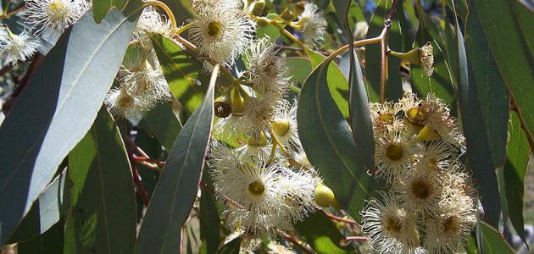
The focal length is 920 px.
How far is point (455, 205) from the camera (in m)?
0.42
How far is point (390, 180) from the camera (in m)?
0.43
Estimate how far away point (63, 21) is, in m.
0.47
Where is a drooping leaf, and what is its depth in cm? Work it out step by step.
Position in the image: (476, 134)
Edges: (456, 25), (495, 225)
Size in the image = √((495 - 456)² + (225 - 25)²) = 204 px
Actual size ≈ 9.1 cm
Depth = focal length · actual size / size in the image = 920 · 9.1 / 204 = 41.0 cm
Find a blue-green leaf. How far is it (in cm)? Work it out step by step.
Position in the image: (332, 144)
Edges: (308, 76), (359, 217)
Size in the image = √((359 - 308)² + (217 - 76)²) = 150 px
Actual size ≈ 7.1 cm
Depth = focal length · actual size / size in the image = 920 · 7.1 / 150 = 43.5 cm
